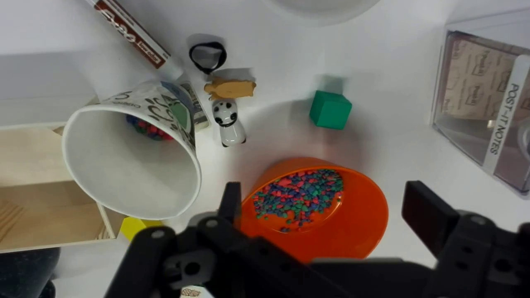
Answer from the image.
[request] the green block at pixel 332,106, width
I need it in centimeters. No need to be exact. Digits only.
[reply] 4
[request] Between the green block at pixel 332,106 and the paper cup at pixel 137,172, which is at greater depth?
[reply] green block
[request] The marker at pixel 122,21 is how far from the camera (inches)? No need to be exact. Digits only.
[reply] 10
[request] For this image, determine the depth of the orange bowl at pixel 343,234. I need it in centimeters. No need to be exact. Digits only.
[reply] 40
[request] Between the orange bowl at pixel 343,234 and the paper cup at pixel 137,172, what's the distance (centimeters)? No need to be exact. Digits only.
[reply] 27
